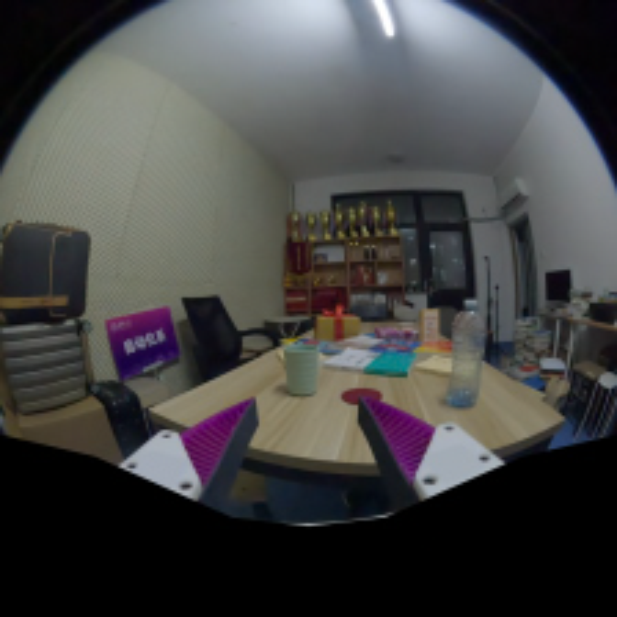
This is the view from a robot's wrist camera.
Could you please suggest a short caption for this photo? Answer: Gripper facing a cluttered office table
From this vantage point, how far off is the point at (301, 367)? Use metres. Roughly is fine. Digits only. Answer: 0.51
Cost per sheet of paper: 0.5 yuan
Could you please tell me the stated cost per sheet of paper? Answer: 0.5 yuan
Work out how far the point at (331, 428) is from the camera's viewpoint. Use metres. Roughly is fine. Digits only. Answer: 0.38
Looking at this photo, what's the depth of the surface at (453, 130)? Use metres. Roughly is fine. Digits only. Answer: 1.98
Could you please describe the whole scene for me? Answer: A wide-angle view shows a room with a wooden table holding a light green cup, a clear plastic bottle, a red disc and various papers and booklets. Behind it are a black office chair and a shelf topped with a row of golden trophies, beside dark windows. Stacked cases and a purple sign stand on the left, and a desk with a monitor is on the right.
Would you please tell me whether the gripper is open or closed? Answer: Open
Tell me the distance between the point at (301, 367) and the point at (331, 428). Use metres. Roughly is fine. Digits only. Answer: 0.16
